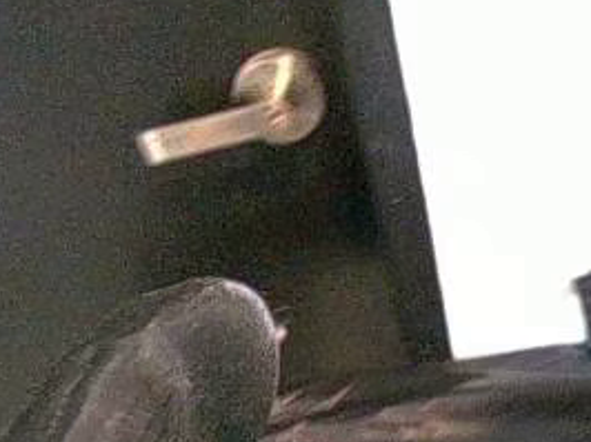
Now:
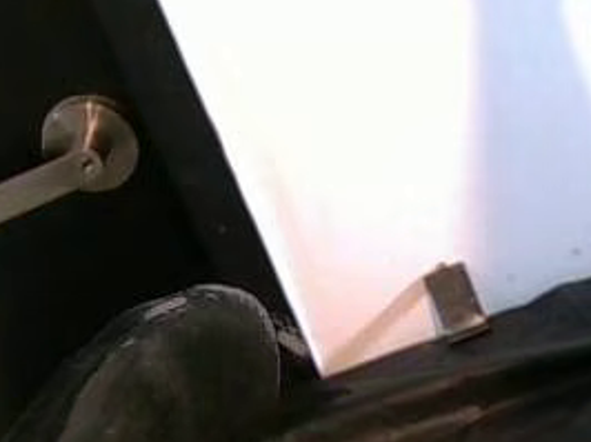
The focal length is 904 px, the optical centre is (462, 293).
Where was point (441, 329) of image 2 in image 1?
[583, 334]
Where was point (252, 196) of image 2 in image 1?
[430, 174]
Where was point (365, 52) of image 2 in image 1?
[566, 56]
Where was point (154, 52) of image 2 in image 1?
[370, 22]
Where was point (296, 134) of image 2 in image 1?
[484, 122]
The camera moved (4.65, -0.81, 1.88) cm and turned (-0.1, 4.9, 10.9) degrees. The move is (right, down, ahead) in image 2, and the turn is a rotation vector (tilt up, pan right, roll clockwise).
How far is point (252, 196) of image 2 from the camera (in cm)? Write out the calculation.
Match in image 1: (430, 174)
Lens distortion: small
Without the rotation = (430, 174) rotated by (0.1, -4.9, -10.9) degrees = (330, 187)
Shift in x = 330 − 252 = 78 px
Pixels from centre = 330 − 462 = -132 px
Depth = (focal length × move right − pixels from centre × move ahead) / shift = (904 × 4.65 − (-132) × 1.88) / 78 = (4203.6 − (-248.16)) / 78 = 4451.76 / 78 = 57.1 cm
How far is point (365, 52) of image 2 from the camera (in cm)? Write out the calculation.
Match in image 1: (566, 56)
Lens distortion: small
Without the rotation = (566, 56) rotated by (0.1, -4.9, -10.9) degrees = (442, 47)
Shift in x = 442 − 365 = 77 px
Pixels from centre = 442 − 462 = -20 px
Depth = (focal length × move right − pixels from centre × move ahead) / shift = (904 × 4.65 − (-20) × 1.88) / 77 = (4203.6 − (-37.6)) / 77 = 4241.2 / 77 = 55.1 cm
